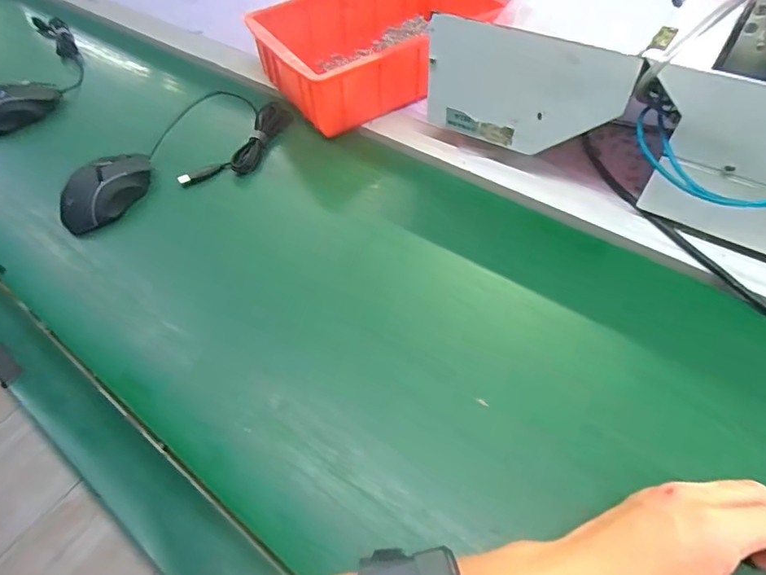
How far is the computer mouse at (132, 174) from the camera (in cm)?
56.5
